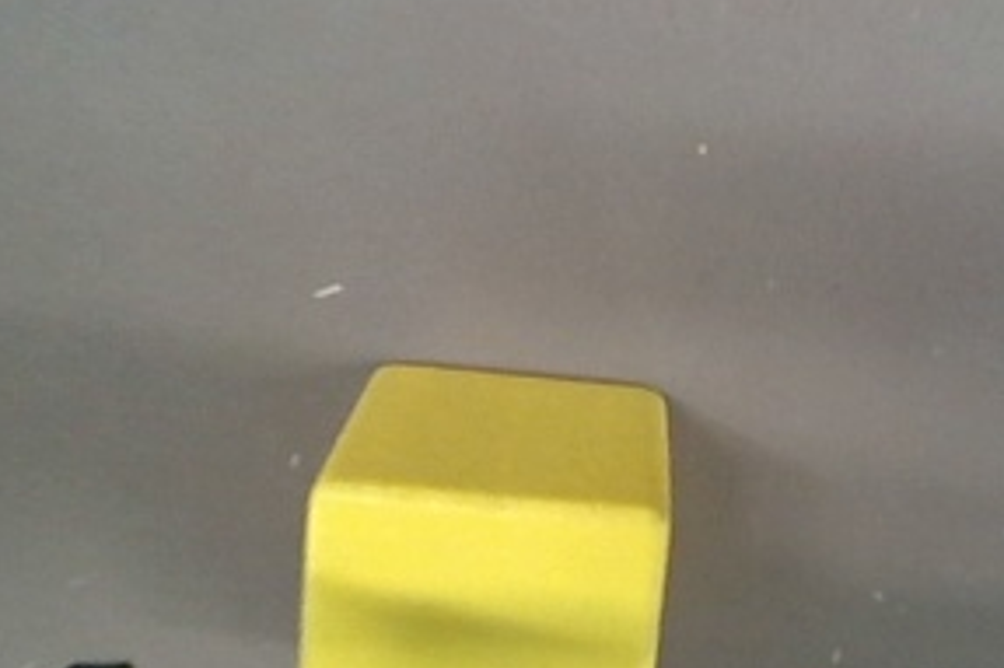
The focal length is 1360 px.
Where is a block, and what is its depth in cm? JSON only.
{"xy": [484, 592], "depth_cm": 18.7}
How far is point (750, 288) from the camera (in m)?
0.227
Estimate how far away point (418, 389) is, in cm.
22.2
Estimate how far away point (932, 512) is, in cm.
23.6
